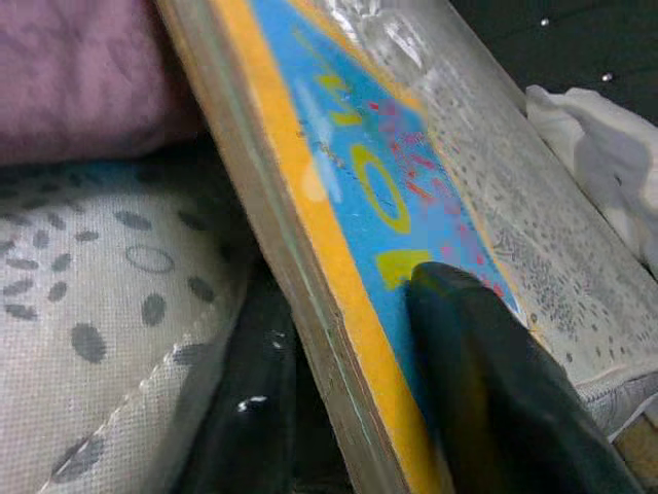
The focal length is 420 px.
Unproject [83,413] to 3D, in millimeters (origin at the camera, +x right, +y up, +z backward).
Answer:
(-41, -28, -69)

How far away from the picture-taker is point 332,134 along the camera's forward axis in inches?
4.42

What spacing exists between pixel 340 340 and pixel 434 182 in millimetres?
124

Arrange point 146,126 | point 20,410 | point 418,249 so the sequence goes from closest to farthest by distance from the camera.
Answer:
point 20,410 < point 146,126 < point 418,249

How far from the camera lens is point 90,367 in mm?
73

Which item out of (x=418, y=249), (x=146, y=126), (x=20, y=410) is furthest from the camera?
(x=418, y=249)

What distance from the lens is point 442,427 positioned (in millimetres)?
75

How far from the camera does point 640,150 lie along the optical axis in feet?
2.69

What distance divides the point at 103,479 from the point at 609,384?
28.7 centimetres

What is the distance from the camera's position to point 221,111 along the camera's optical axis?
3.19 inches

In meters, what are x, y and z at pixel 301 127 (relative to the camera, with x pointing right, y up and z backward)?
(-0.007, 0.027, -0.095)

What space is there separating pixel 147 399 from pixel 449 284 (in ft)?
0.20

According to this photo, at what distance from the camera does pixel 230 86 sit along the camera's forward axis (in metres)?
0.08

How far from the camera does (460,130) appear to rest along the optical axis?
1.248 ft

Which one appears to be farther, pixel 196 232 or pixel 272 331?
pixel 196 232

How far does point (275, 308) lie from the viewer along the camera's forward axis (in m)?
0.08

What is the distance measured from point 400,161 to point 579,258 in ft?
1.05

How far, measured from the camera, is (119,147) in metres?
0.09

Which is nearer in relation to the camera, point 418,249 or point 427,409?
point 427,409

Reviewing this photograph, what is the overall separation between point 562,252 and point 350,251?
0.34 meters

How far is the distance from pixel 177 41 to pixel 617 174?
98.1 centimetres

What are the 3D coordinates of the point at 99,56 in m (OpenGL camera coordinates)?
(-0.041, 0.034, -0.074)

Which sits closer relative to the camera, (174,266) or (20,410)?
(20,410)
